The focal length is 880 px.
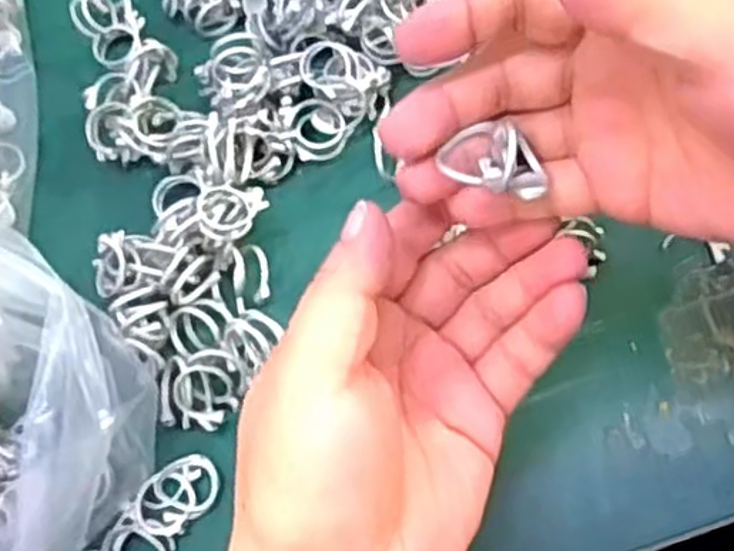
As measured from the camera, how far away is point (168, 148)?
0.383 metres

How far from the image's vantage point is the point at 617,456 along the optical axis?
0.327m

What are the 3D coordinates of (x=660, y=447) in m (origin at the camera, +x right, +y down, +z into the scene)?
(0.111, 0.065, 0.324)

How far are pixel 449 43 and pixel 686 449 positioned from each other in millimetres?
181

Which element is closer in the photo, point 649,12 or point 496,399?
point 649,12

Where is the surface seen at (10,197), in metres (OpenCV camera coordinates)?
(-0.153, -0.035, 0.409)

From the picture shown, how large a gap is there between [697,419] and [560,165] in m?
0.129

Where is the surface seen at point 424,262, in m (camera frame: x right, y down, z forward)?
(0.019, -0.004, 0.284)

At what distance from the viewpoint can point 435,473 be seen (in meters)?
0.253

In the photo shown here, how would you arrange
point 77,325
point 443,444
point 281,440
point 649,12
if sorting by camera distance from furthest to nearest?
point 77,325
point 443,444
point 281,440
point 649,12

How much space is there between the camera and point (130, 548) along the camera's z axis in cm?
34.7

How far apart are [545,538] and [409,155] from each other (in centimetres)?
15.6

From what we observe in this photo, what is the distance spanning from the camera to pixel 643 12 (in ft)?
0.646

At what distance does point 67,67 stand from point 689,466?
330 millimetres

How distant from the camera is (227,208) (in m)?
0.369

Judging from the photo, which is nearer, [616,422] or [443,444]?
[443,444]

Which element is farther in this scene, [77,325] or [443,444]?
[77,325]

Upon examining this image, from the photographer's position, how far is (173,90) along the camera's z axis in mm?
420

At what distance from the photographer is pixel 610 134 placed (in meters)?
0.248

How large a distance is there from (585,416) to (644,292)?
0.055 meters

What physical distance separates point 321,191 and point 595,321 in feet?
0.436

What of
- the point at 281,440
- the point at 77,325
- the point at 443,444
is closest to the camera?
the point at 281,440

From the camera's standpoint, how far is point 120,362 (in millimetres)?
346
